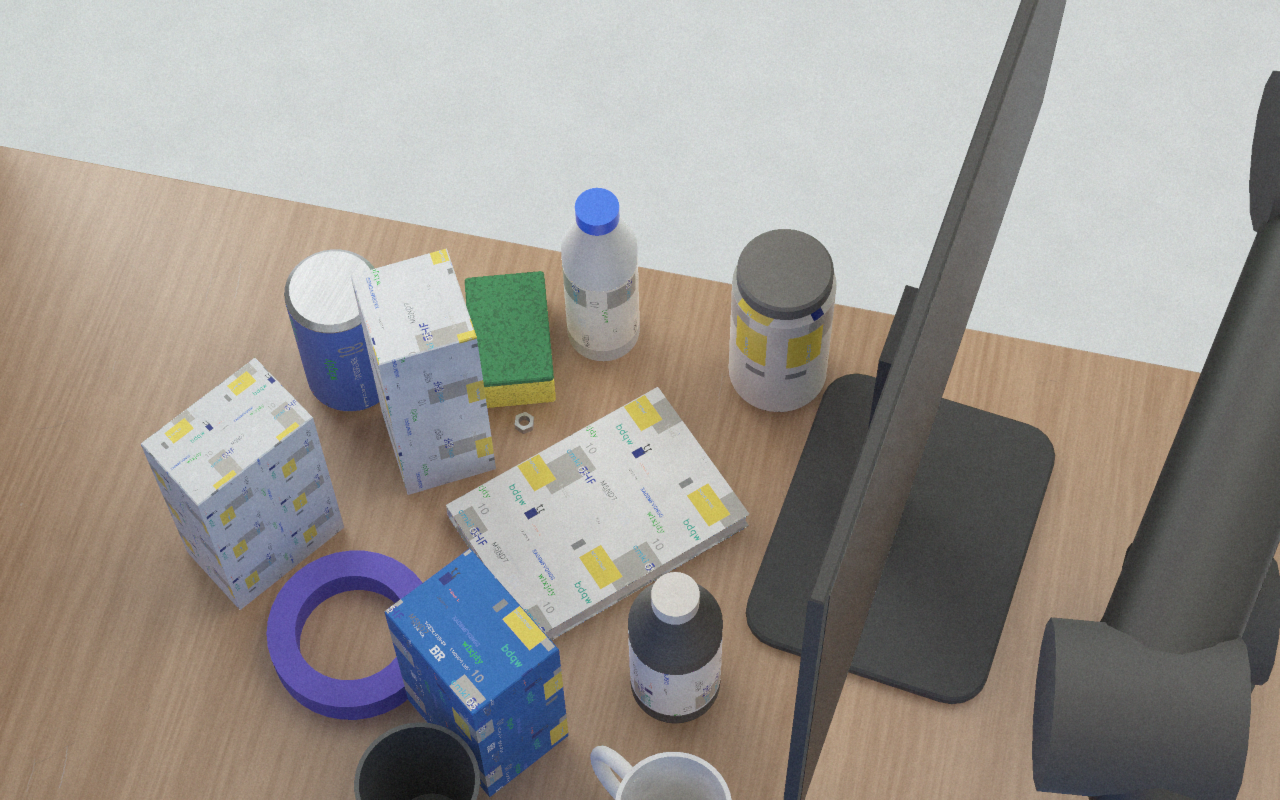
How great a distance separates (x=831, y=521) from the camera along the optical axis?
65.26 inches

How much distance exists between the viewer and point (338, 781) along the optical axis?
5.195 feet

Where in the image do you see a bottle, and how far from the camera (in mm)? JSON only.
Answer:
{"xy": [600, 278], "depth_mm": 1630}

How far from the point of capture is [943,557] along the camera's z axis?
164.4 centimetres

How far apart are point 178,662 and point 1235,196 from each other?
1484mm

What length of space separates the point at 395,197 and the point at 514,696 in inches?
50.87

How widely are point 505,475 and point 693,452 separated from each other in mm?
132

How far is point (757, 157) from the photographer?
2.697 meters

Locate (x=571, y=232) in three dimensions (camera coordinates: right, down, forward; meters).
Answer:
(-0.047, -0.114, 1.625)

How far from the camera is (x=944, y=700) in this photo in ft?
5.242

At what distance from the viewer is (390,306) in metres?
1.535

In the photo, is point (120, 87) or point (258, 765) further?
point (120, 87)

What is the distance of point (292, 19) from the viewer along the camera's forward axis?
279.7 centimetres

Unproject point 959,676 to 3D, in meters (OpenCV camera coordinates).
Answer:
(0.214, 0.185, 1.602)

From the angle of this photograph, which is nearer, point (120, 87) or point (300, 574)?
point (300, 574)

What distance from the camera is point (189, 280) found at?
5.802 ft

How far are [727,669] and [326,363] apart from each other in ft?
1.137

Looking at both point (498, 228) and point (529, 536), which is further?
point (498, 228)

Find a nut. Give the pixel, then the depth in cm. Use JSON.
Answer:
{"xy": [522, 418], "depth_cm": 170.7}
